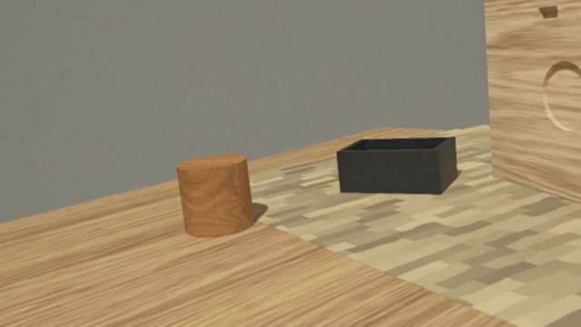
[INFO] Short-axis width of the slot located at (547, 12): 0.8 centimeters
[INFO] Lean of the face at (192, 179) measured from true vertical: 0°
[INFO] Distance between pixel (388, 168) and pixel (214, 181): 15.1 centimeters
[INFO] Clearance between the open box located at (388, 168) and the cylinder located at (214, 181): 8.9 centimeters
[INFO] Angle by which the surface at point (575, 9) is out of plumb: 0°
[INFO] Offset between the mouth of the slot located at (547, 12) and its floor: 0.6 centimeters
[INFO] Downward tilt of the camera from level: 11°
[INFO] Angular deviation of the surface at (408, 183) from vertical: 0°
